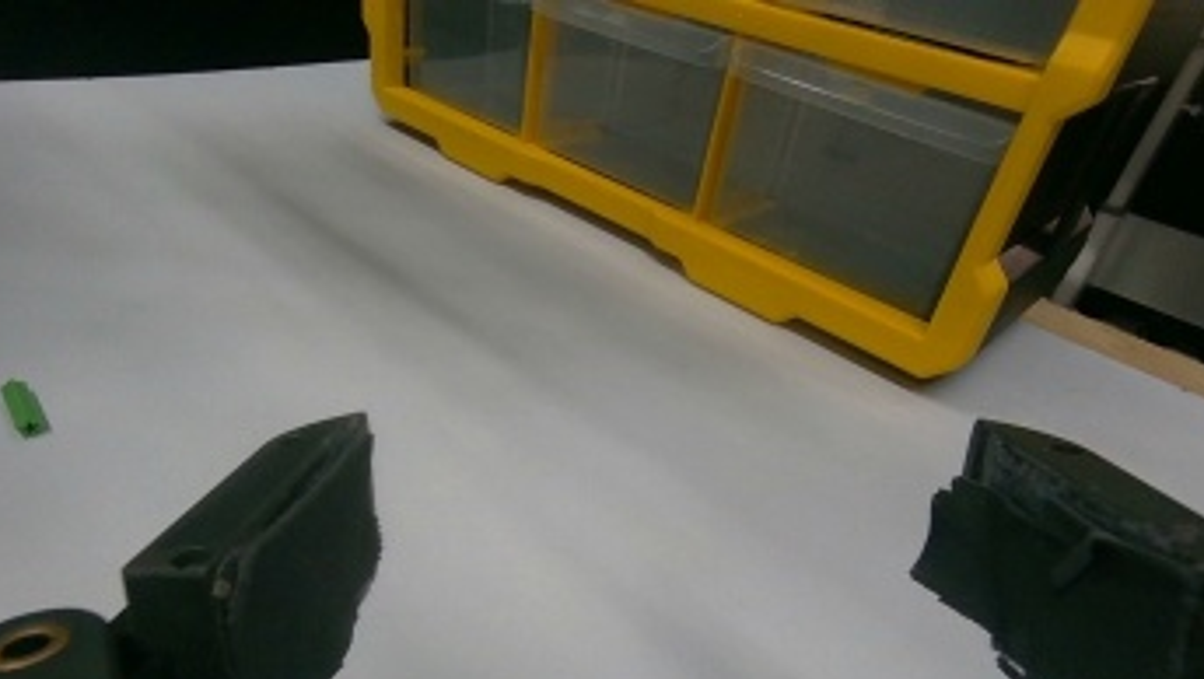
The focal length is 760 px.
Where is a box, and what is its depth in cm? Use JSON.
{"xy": [862, 159], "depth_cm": 29.9}
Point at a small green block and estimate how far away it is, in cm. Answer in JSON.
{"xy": [22, 407], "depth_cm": 22.8}
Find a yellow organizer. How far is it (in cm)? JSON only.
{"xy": [754, 127], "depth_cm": 32.7}
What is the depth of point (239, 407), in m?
0.249
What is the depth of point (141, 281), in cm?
30.3
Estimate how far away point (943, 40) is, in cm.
26.4
